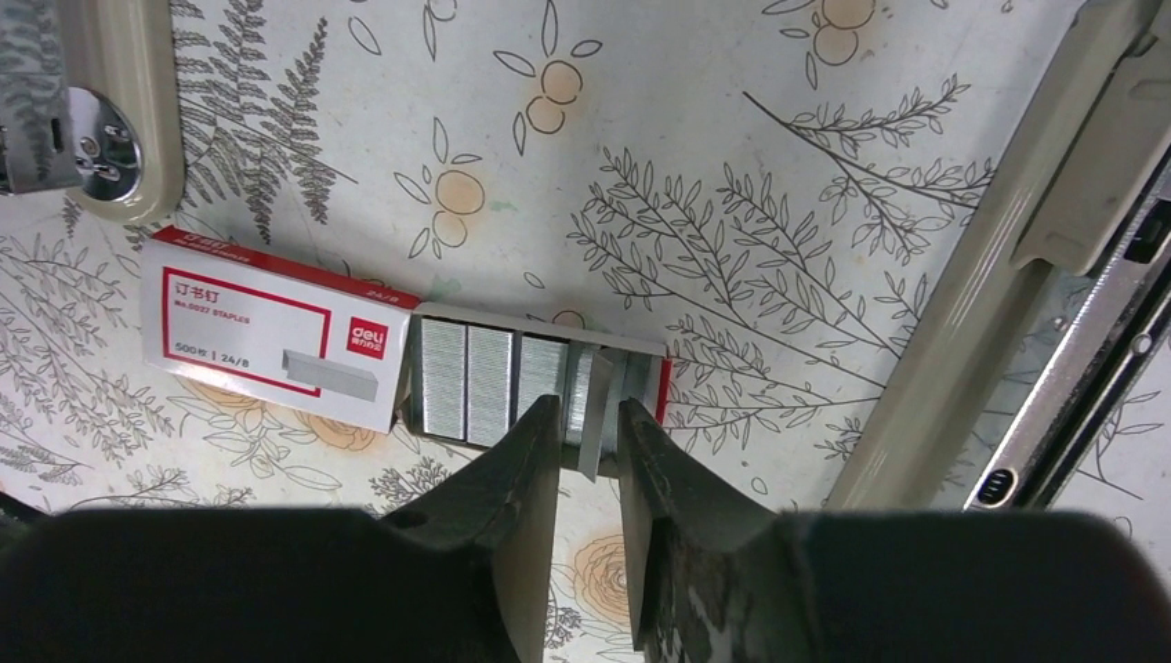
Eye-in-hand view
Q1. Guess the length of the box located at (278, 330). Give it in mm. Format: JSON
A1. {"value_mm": 69}

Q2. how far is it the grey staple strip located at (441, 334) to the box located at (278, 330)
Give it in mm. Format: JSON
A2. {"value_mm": 43}

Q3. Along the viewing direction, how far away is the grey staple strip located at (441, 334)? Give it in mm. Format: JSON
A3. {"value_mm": 155}

